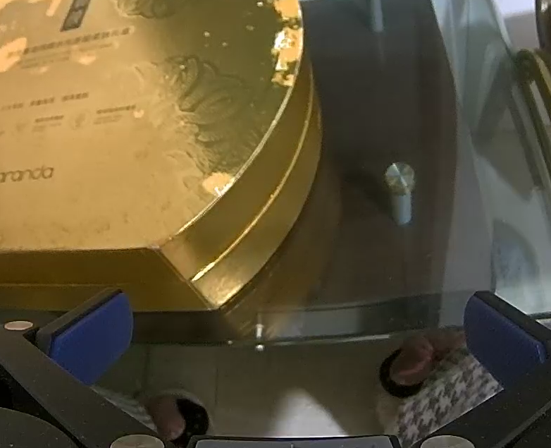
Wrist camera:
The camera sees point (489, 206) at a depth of 380 millimeters.
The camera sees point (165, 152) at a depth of 291 millimeters.
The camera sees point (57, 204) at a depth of 290 millimeters.
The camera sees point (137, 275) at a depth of 287 millimeters.
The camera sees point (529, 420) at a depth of 61 millimeters.
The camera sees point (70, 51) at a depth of 356 millimeters.
